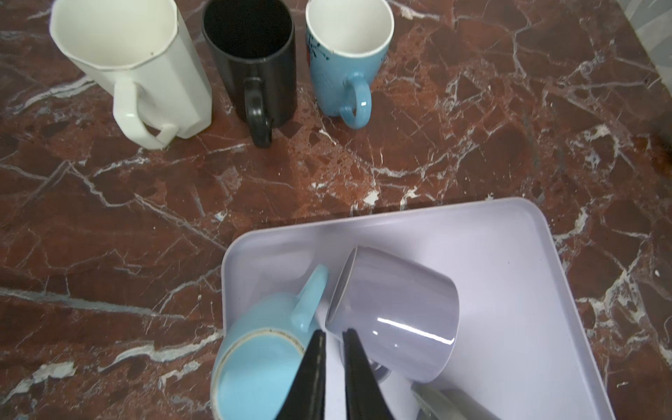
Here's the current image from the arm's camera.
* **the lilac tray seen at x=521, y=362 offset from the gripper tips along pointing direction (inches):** 3.8
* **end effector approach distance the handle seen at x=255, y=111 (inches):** 6.5
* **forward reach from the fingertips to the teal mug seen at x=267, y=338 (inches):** 1.3
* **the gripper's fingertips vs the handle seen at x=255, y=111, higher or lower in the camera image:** lower
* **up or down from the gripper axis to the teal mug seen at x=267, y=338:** down
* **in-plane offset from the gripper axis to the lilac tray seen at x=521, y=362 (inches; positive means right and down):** 8.2, 6.6
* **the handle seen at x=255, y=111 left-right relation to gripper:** left
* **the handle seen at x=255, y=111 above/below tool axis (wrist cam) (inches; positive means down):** -2.6
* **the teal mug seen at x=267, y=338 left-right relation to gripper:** left
